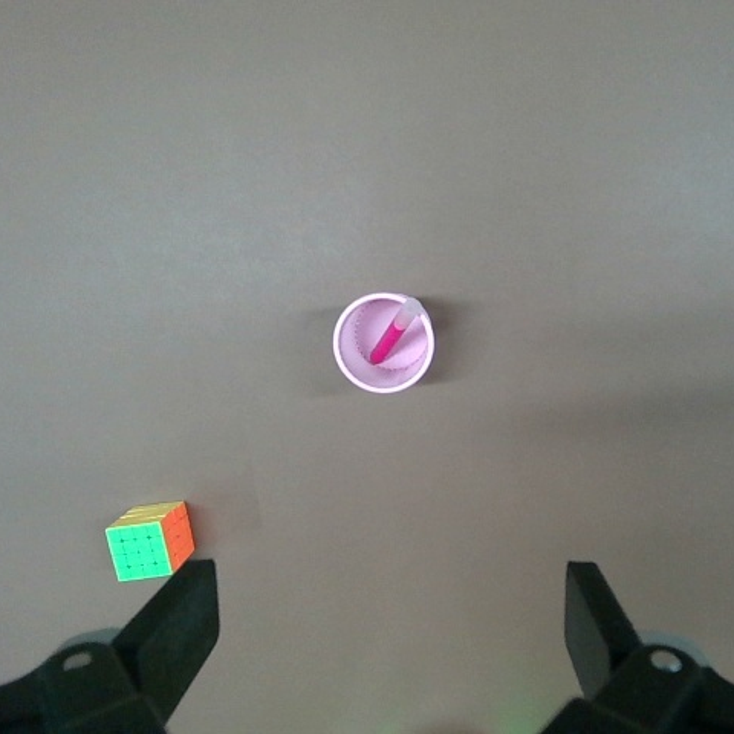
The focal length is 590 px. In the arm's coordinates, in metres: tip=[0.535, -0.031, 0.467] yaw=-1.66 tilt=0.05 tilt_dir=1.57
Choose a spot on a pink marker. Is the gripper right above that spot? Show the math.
Pink marker: at (410, 312)
Spot straight below the gripper: (440, 391)
Error right in the picture ≈ -0.026 m
Error up in the picture ≈ 0.083 m
Picture right, in the arm's axes = (cos(yaw), sin(yaw)) = (cos(-1.66), sin(-1.66)) = (-0.089, -0.996)
Picture up, in the arm's axes = (-sin(yaw), cos(yaw)) = (0.996, -0.089)
Move = error right · picture right + error up · picture up = -0.026 · (-0.089, -0.996) + 0.083 · (0.996, -0.089) = (0.085, 0.019) m
New position = tip + move = (0.535, -0.031) + (0.085, 0.019) = (0.620, -0.012) m
Length of the move = √(0.085² + 0.019²) = 0.087 m
Lined up (within 0.02 m)? 0.087 ≥ 0.02, so no
